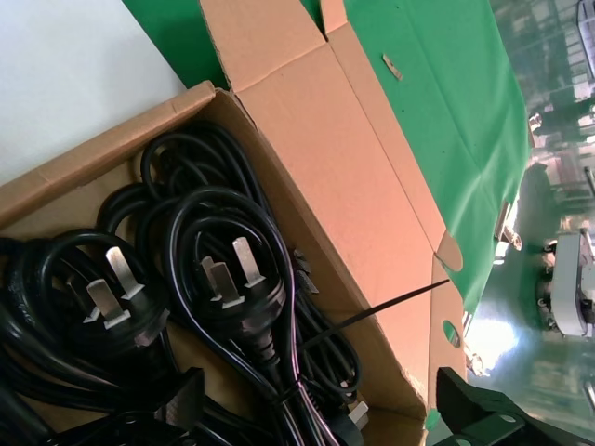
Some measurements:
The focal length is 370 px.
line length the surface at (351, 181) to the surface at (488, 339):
2.649 meters
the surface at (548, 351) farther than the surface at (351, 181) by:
2.824 meters
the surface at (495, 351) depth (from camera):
2.532 meters
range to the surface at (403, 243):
0.337 meters
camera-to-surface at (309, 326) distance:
0.206 meters
